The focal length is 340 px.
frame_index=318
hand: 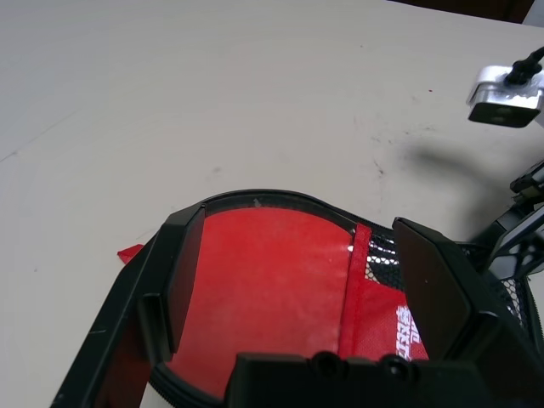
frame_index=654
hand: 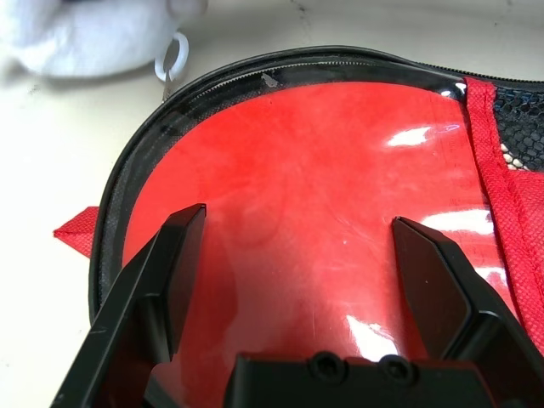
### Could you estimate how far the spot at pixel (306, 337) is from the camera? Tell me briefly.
Maybe 116 mm.

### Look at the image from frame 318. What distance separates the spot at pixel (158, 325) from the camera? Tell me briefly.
About 82 mm from the camera.

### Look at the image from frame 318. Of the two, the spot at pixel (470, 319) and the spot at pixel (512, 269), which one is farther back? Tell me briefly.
The spot at pixel (512, 269).

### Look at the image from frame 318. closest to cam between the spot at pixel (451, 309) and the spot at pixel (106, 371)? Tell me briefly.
The spot at pixel (106, 371) is in front.

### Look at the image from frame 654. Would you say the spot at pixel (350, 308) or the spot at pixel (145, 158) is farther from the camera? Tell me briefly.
The spot at pixel (145, 158) is further away.

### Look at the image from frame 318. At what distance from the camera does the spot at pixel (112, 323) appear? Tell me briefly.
Approximately 70 mm.

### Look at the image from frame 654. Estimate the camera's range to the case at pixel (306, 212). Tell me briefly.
Somewhere near 133 mm.

